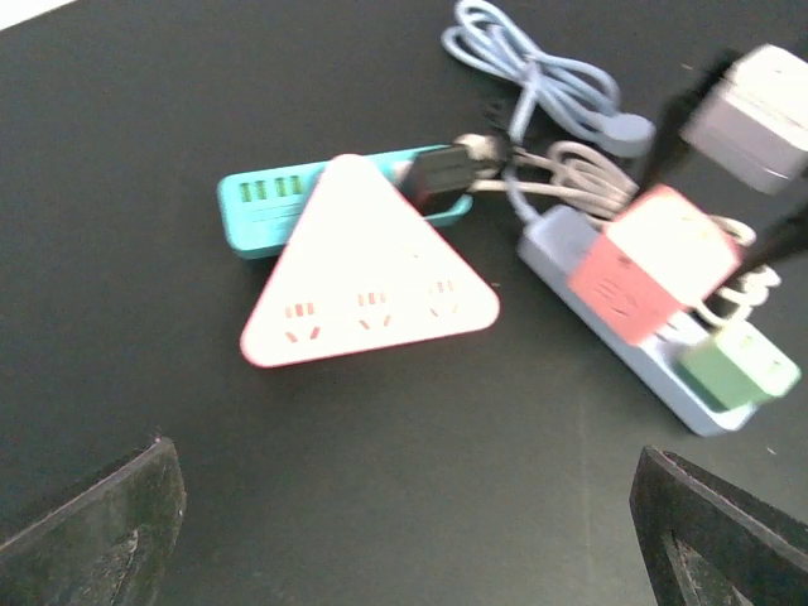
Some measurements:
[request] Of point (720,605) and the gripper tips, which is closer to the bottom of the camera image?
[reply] Point (720,605)
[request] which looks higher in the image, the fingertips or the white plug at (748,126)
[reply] The white plug at (748,126)
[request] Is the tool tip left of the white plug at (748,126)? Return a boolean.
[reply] True
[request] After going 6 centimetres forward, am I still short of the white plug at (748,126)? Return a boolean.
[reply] True
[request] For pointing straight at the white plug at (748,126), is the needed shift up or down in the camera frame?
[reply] Up
